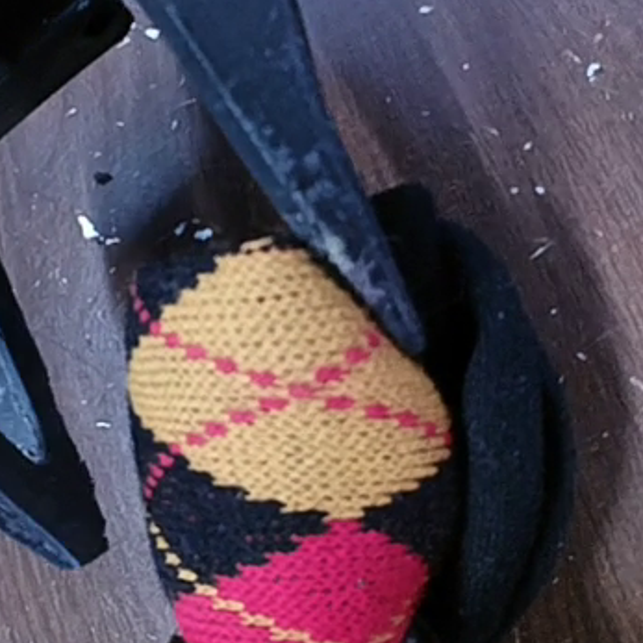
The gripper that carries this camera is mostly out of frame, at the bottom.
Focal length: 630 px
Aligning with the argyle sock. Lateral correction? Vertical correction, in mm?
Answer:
left: 1 mm and up: 43 mm
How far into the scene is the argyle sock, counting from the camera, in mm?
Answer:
67 mm
